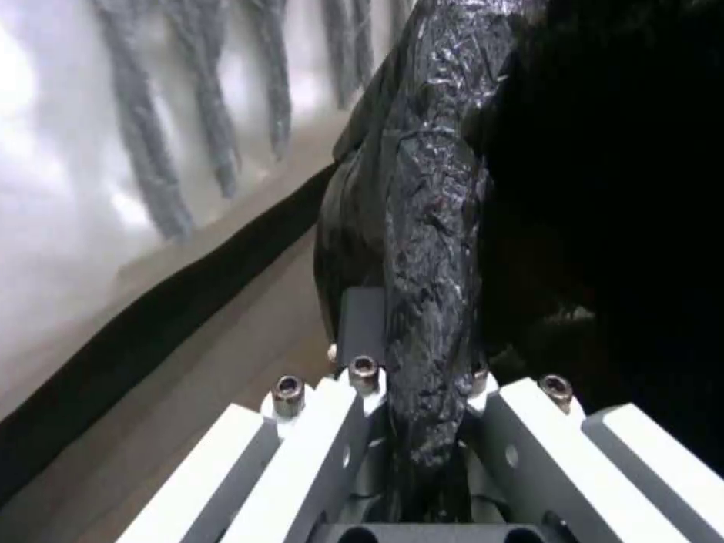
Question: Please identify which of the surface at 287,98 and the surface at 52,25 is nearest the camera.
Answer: The surface at 52,25

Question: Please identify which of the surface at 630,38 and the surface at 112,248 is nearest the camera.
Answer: The surface at 630,38

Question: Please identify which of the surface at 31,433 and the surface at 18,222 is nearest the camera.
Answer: The surface at 18,222

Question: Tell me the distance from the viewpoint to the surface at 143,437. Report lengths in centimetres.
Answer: 38.9 centimeters

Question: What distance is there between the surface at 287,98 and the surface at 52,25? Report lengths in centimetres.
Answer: 12.0 centimeters

